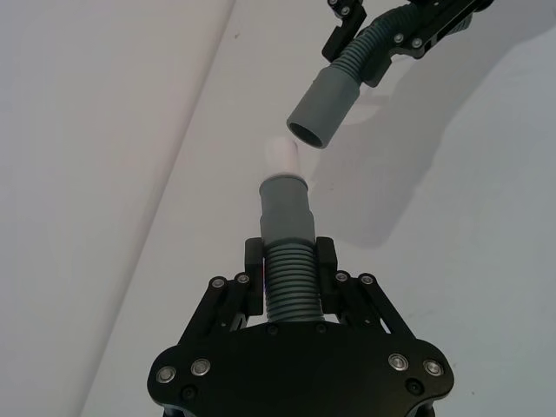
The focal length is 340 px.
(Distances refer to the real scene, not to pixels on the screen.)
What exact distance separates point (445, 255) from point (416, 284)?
2.5cm

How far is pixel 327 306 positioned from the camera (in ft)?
0.407

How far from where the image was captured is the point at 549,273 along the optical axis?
0.586 ft

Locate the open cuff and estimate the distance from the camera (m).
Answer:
(321, 108), 0.170 m

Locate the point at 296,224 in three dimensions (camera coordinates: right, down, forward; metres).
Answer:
(0.008, 0.006, 0.143)

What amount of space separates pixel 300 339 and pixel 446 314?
12.7 cm

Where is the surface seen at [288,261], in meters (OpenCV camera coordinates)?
(0.005, 0.020, 0.134)

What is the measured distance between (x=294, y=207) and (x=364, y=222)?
0.342ft

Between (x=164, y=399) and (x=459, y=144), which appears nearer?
(x=164, y=399)

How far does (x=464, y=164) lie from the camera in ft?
0.761

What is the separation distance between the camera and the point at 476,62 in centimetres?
27.5

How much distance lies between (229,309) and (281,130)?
236 millimetres

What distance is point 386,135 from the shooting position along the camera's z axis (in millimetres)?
272

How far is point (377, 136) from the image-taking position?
0.899ft

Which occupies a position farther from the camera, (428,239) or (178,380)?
(428,239)

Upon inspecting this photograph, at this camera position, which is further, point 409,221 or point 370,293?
point 409,221

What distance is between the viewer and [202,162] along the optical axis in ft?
1.130

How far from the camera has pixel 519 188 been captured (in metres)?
0.209
